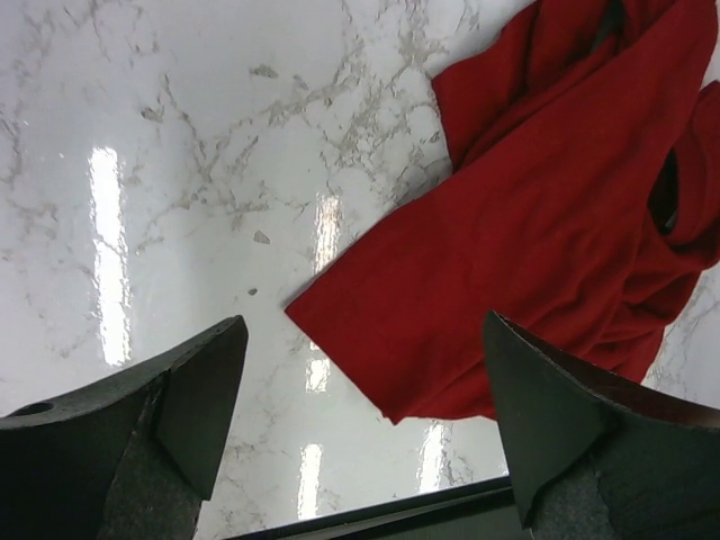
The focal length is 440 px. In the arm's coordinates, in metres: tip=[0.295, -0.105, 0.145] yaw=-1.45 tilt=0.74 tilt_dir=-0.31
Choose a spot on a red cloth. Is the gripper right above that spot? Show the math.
Red cloth: at (538, 233)
Where the gripper would land: (286, 257)
Gap right in the image ≈ 0.164 m
Gap up in the image ≈ 0.010 m
Image right, in the arm's axes = (cos(yaw), sin(yaw)) = (cos(-1.45), sin(-1.45)) = (0.121, -0.993)
Image up, in the arm's axes = (-sin(yaw), cos(yaw)) = (0.993, 0.121)
Move = gap right × image right + gap up × image up = 0.164 × (0.121, -0.993) + 0.010 × (0.993, 0.121) = (0.030, -0.162) m
Target = tip + move = (0.295, -0.105) + (0.030, -0.162) = (0.325, -0.267) m
Distance to move = √(0.030² + (-0.162)²) = 0.165 m
Lined up (within 0.02 m)? 0.165 ≥ 0.02, so no
